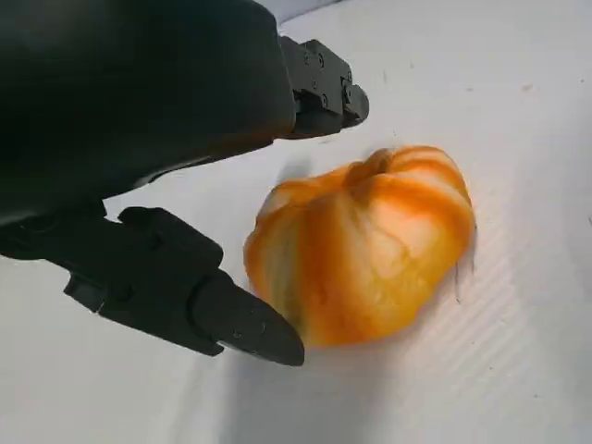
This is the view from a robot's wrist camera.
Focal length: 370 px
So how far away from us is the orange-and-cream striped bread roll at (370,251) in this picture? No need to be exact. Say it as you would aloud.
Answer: Fourteen centimetres.
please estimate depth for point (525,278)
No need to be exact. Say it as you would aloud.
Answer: Fifteen centimetres.
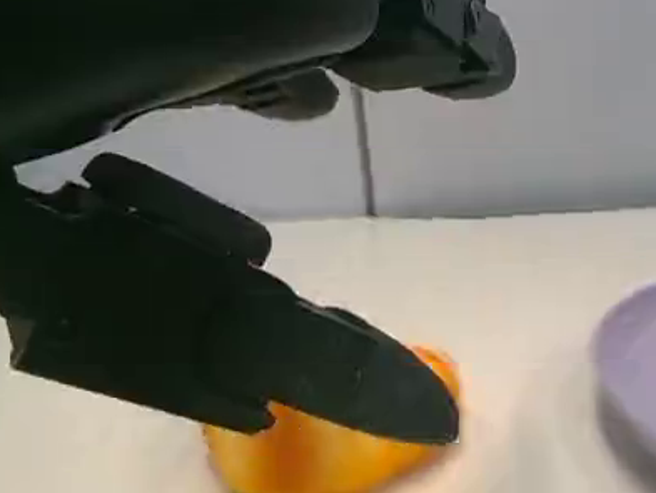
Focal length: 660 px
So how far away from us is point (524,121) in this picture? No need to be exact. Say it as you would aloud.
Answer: Fifty-four centimetres.
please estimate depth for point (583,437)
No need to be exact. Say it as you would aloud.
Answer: Twenty-seven centimetres.
